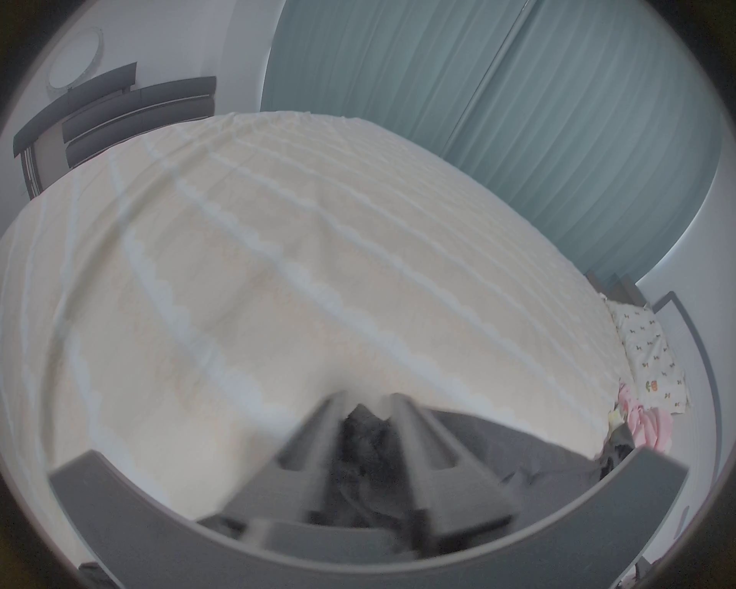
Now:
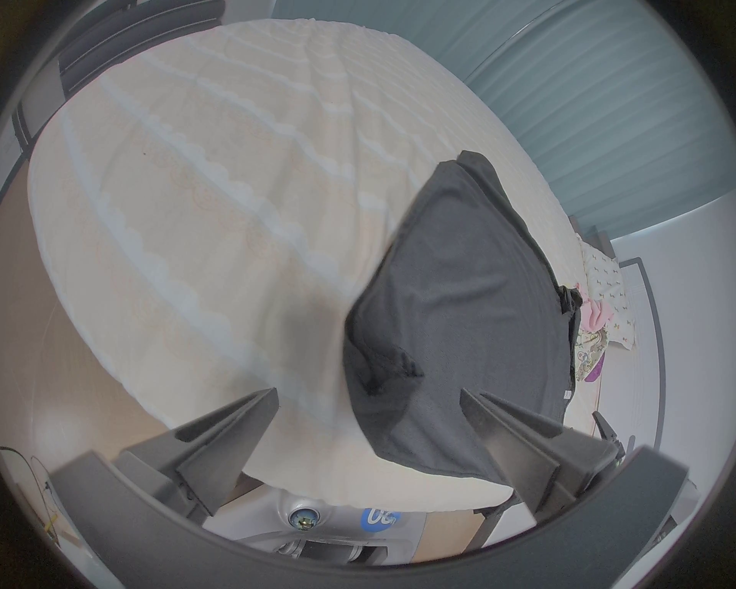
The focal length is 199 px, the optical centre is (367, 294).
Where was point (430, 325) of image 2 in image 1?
out of view
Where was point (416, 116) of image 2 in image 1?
[247, 234]
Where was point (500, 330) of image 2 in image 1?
out of view
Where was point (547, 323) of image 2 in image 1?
out of view
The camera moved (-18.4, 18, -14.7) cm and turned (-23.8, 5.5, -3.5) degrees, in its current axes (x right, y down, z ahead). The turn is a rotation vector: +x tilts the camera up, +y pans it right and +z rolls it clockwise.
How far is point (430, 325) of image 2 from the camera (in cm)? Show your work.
Match in image 1: out of view, so can't triangulate
Estimated depth ≈ 15.9 cm
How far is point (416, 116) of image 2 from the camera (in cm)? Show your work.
Match in image 1: (247, 234)
Lens distortion: too large to triangulate
Estimated depth ≈ 24.9 cm
